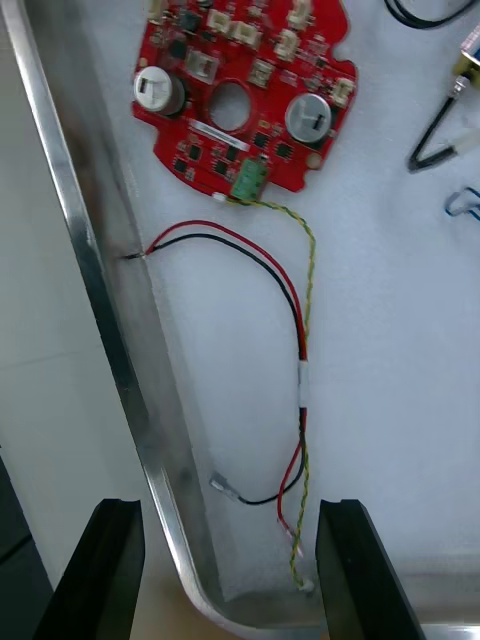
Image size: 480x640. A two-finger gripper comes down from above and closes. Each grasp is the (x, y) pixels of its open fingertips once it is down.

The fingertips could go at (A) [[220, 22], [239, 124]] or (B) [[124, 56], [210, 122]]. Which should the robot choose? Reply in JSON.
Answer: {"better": "B", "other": "misses"}

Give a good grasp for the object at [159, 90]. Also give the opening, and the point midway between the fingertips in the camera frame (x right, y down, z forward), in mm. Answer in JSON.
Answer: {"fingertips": [[157, 141], [173, 40]], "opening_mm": 38, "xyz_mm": [-28, -94, 163]}

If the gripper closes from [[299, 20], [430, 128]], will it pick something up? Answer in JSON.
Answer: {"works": false, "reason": "misses"}

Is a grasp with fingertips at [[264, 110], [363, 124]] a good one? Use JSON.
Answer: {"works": true}

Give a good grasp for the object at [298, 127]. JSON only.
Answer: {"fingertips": [[285, 165], [342, 71]]}

